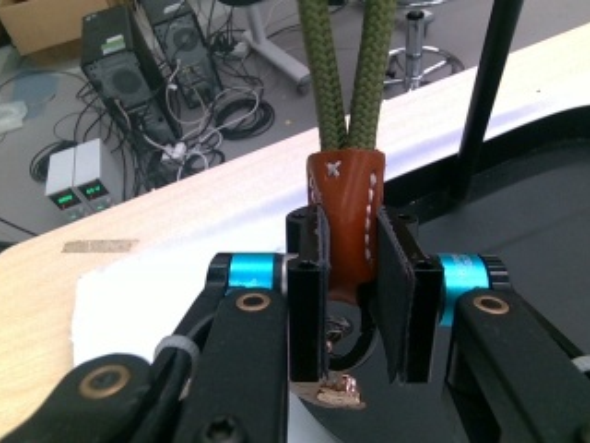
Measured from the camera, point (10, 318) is 297 mm away.
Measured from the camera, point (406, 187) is 258 mm away.
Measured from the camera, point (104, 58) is 1175 mm away.
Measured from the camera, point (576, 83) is 319 mm away.
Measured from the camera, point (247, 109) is 1615 mm away.
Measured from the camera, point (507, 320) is 63 mm away.
